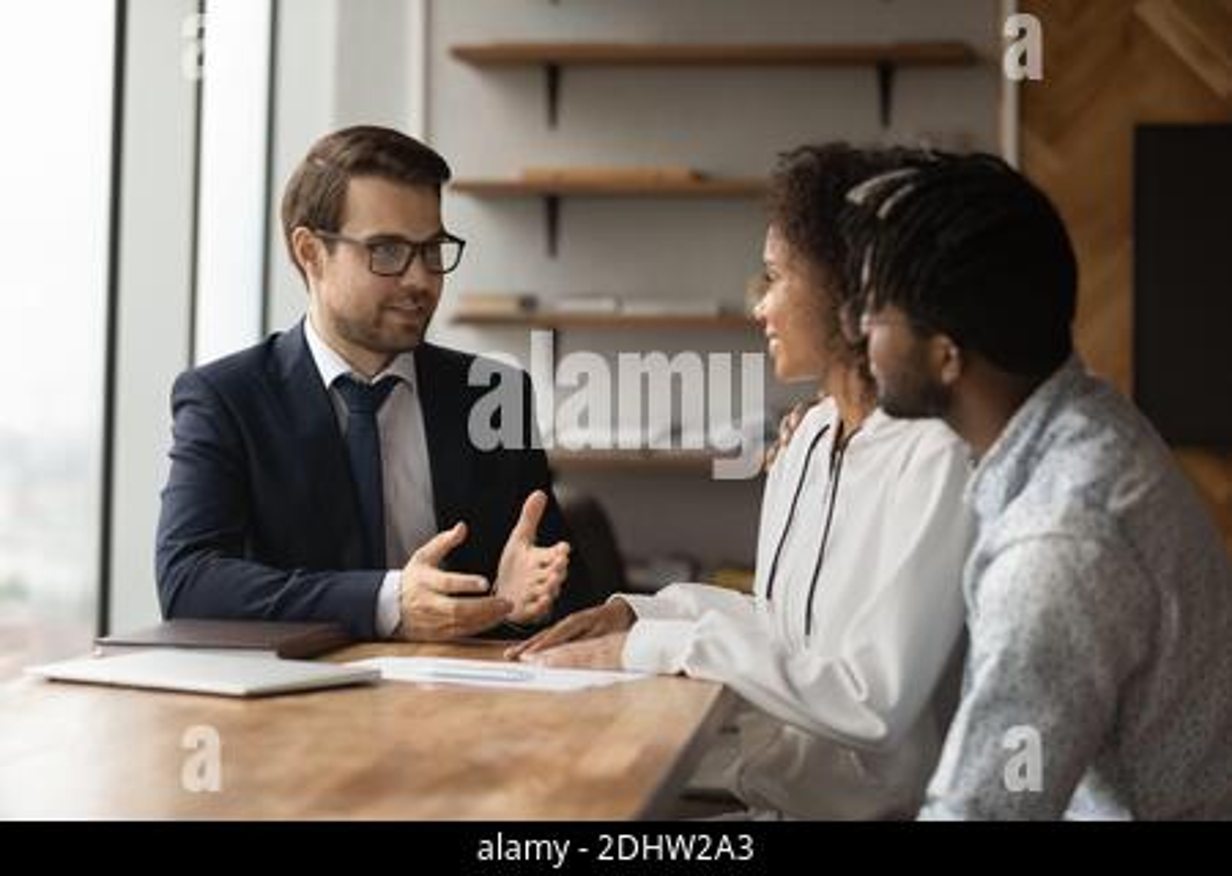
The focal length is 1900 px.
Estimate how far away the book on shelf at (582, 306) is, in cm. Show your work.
Edge pixels: (552, 304), (620, 304)
Actual span ~ 18.6 cm
Span in pixels = 620 - 552 = 68 px
Depth = focal length * actual span / span in pixels = 1900 * 18.6 / 68 = 519.7 cm
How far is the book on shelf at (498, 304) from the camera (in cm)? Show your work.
Edge pixels: (458, 303), (538, 305)
Actual span ~ 22.0 cm
Span in pixels = sqrt((538 - 458)**2 + (305 - 303)**2) = 80 px
Depth = focal length * actual span / span in pixels = 1900 * 22.0 / 80 = 522.5 cm
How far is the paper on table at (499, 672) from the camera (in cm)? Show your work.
Edge pixels: (352, 664), (640, 679)
Actual span ~ 30.8 cm
Span in pixels = sqrt((640 - 352)**2 + (679 - 664)**2) = 288 px
Depth = focal length * actual span / span in pixels = 1900 * 30.8 / 288 = 203.2 cm
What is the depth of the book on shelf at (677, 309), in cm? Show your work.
Edge pixels: (620, 307), (722, 309)
Actual span ~ 27.8 cm
Span in pixels = sqrt((722 - 620)**2 + (309 - 307)**2) = 102 px
Depth = focal length * actual span / span in pixels = 1900 * 27.8 / 102 = 517.8 cm
